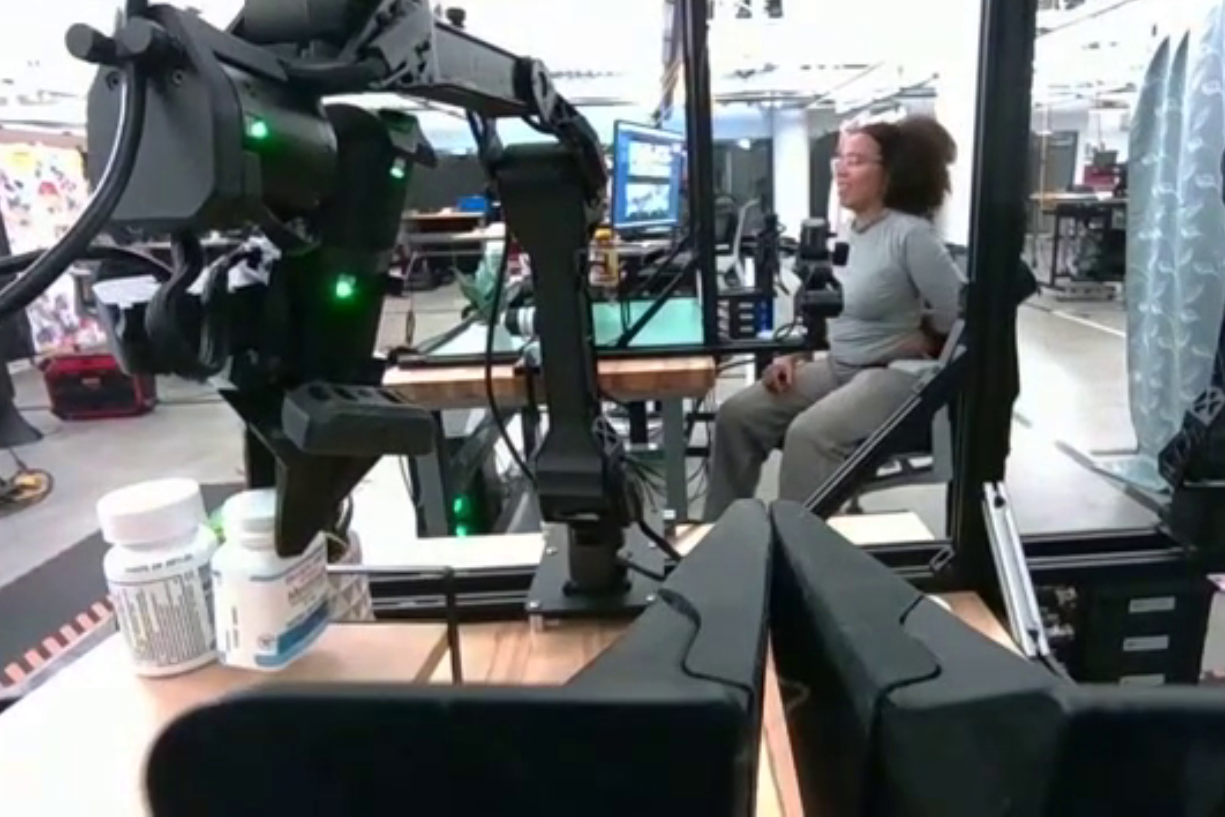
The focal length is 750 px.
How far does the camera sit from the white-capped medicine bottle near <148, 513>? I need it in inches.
about 14.5 inches
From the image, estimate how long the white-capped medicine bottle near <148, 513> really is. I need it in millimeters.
about 103 millimeters
